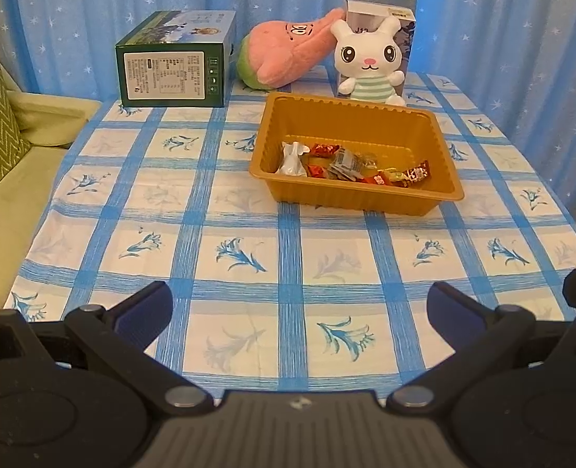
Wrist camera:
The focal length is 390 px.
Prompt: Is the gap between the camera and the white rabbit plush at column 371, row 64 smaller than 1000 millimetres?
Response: Yes

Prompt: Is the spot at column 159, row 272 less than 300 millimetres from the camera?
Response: No

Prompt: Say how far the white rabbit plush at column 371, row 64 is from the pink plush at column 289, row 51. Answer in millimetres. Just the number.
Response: 166

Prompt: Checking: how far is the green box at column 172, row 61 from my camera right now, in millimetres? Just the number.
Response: 628

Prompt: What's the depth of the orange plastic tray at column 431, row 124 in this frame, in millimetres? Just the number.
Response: 573

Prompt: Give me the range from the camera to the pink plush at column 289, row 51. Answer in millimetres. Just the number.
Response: 693

